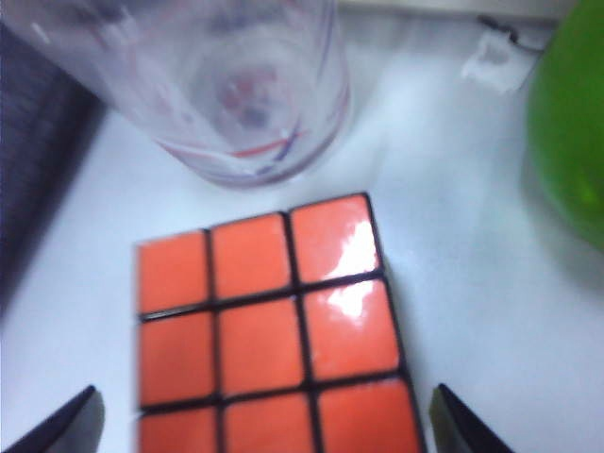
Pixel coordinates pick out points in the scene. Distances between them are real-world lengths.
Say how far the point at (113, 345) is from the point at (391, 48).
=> Around 16.3 cm.
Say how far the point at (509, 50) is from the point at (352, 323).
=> Around 13.6 cm.
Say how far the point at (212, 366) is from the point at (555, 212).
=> Around 12.1 cm.
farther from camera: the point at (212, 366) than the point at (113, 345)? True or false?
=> False
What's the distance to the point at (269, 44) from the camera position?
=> Maybe 10.7 cm.
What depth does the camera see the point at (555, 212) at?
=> It's about 14.5 cm away.
